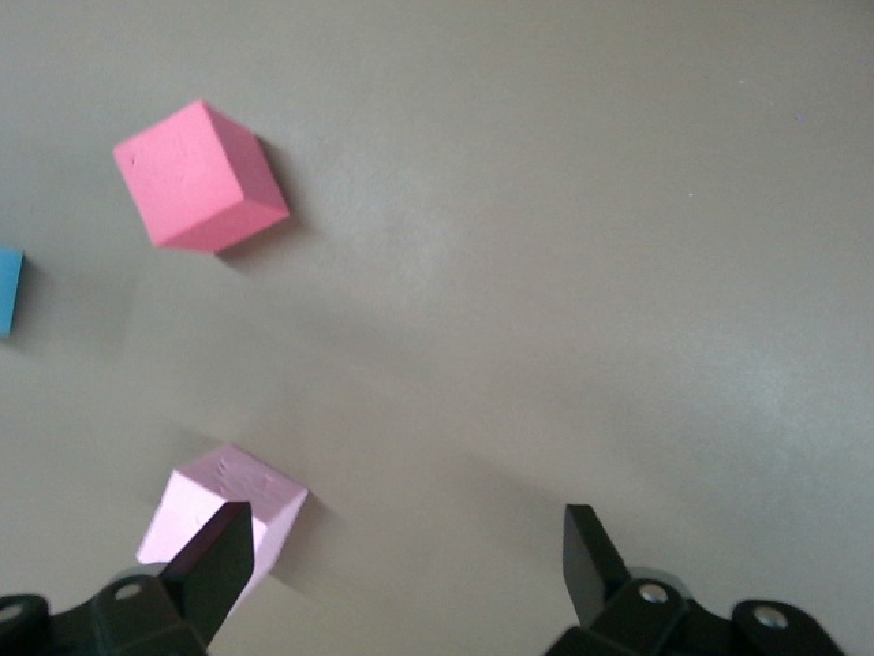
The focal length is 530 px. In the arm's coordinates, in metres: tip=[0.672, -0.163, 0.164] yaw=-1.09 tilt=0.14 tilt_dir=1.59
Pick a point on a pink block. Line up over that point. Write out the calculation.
Pink block: pixel (195, 171)
Spot straight below the gripper: (458, 426)
Error right in the image: about -0.134 m
Error up in the image: about 0.149 m
Image right, in the arm's axes = (cos(yaw), sin(yaw)) = (cos(-1.09), sin(-1.09)) = (0.462, -0.887)
Image up, in the arm's axes = (-sin(yaw), cos(yaw)) = (0.887, 0.462)
Move = error right * image right + error up * image up = -0.134 * (0.462, -0.887) + 0.149 * (0.887, 0.462) = (0.070, 0.188) m
New position = tip + move = (0.672, -0.163) + (0.070, 0.188) = (0.742, 0.025) m
Distance to move = sqrt(0.070^2 + 0.188^2) = 0.201 m
Lined up before moving (within 0.02 m)? 0.201 >= 0.02, so no
